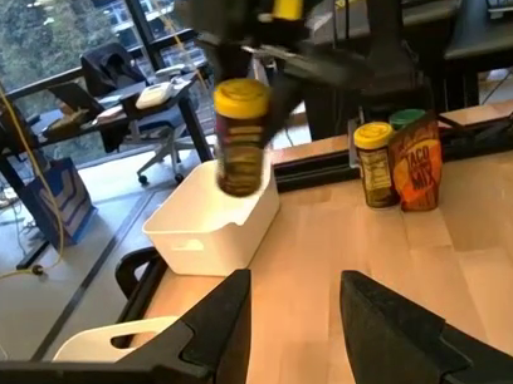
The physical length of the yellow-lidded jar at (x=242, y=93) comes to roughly 11.0 centimeters.
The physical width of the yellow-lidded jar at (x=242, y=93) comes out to 3.8 centimeters.
